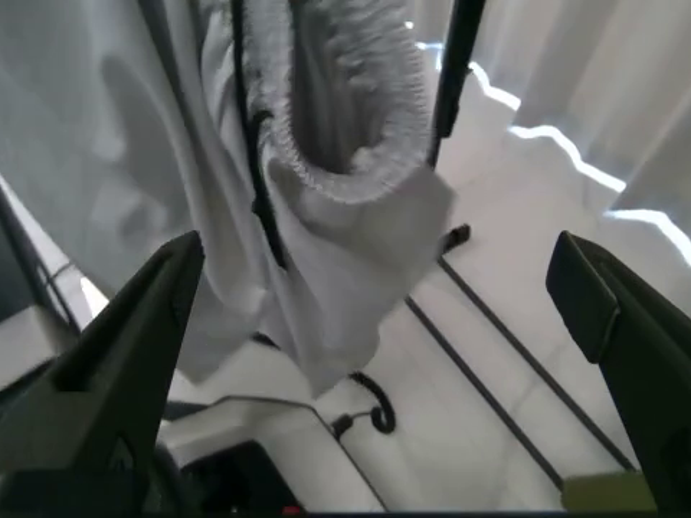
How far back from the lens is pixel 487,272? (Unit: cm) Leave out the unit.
124

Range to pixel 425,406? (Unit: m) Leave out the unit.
1.05

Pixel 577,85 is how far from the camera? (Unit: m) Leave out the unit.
1.37

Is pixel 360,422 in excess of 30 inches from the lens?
Yes

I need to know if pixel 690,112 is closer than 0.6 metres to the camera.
No

